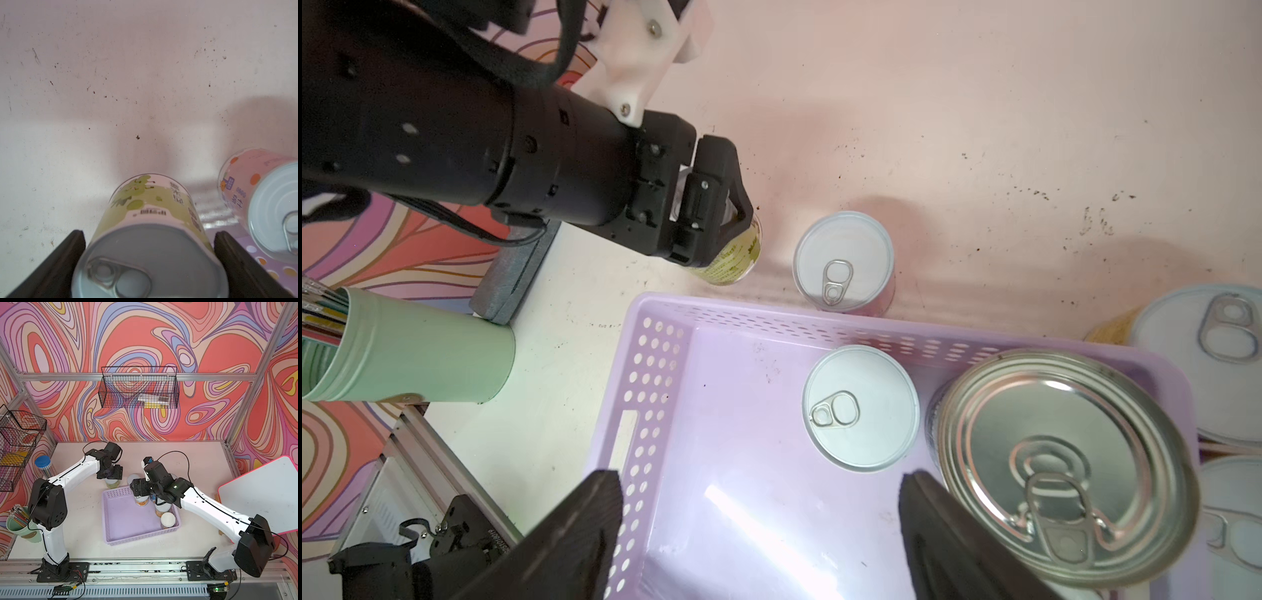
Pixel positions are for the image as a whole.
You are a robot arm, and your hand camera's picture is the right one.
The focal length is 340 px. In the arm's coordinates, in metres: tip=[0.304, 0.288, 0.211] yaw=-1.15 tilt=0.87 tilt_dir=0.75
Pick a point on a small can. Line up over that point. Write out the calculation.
Small can: at (859, 408)
Where the gripper would land: (844, 455)
Gap right in the picture ≈ 0.012 m
Gap up in the picture ≈ 0.027 m
Picture right, in the arm's axes = (cos(yaw), sin(yaw)) = (cos(-1.15), sin(-1.15)) = (0.408, -0.913)
Picture up, in the arm's axes = (-sin(yaw), cos(yaw)) = (0.913, 0.408)
Move = gap right × picture right + gap up × picture up = 0.012 × (0.408, -0.913) + 0.027 × (0.913, 0.408) = (0.030, 0.000) m
New position = tip + move = (0.304, 0.288) + (0.030, 0.000) = (0.334, 0.288) m
Length of the move = √(0.030² + 0.000²) = 0.030 m
Lined up before the move (within 0.02 m)? 0.030 ≥ 0.02, so no
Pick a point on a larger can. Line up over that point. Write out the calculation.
Larger can: at (1061, 462)
Where the gripper would land: (844, 455)
Gap right in the picture ≈ 0.099 m
Gap up in the picture ≈ 0.004 m
Picture right, in the arm's axes = (cos(yaw), sin(yaw)) = (cos(-1.15), sin(-1.15)) = (0.408, -0.913)
Picture up, in the arm's axes = (-sin(yaw), cos(yaw)) = (0.913, 0.408)
Move = gap right × picture right + gap up × picture up = 0.099 × (0.408, -0.913) + 0.004 × (0.913, 0.408) = (0.044, -0.089) m
New position = tip + move = (0.304, 0.288) + (0.044, -0.089) = (0.348, 0.199) m
Length of the move = √(0.044² + (-0.089)²) = 0.099 m
Lined up before the move (within 0.02 m)? 0.099 ≥ 0.02, so no
